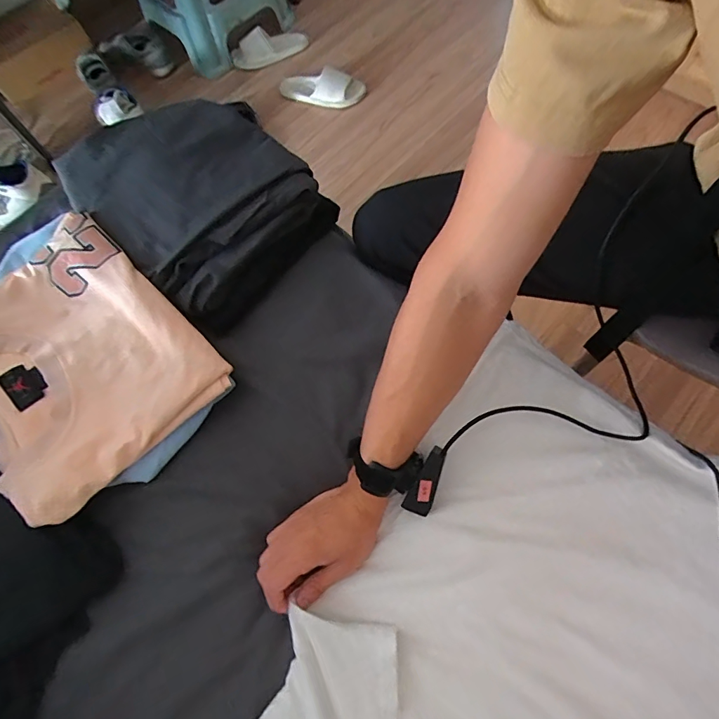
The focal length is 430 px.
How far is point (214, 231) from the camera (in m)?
0.565
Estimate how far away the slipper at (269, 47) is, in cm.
141.6
